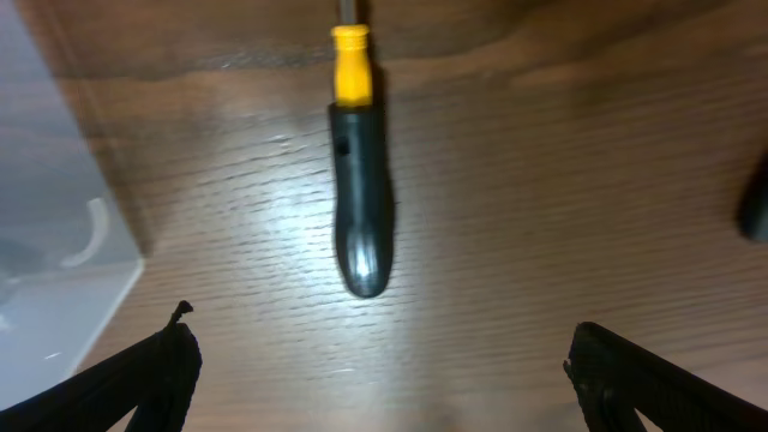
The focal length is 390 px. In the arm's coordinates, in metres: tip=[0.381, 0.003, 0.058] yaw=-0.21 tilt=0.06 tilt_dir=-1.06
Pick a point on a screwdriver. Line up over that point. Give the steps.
Screwdriver: pixel (364, 229)
Spot straight below the gripper: (375, 246)
Offset right in the picture ≈ -0.004 m
Offset up in the picture ≈ 0.006 m
Picture right, in the arm's axes = (cos(yaw), sin(yaw)) = (cos(-0.21), sin(-0.21)) = (0.978, -0.208)
Picture up, in the arm's axes = (-sin(yaw), cos(yaw)) = (0.208, 0.978)
Move = offset right × picture right + offset up × picture up = -0.004 × (0.978, -0.208) + 0.006 × (0.208, 0.978) = (-0.003, 0.007) m
New position = tip + move = (0.381, 0.003) + (-0.003, 0.007) = (0.378, 0.010) m
Distance to move = √((-0.003)² + 0.007²) = 0.008 m
Lined up before the move (within 0.02 m)? 0.008 < 0.02, so yes
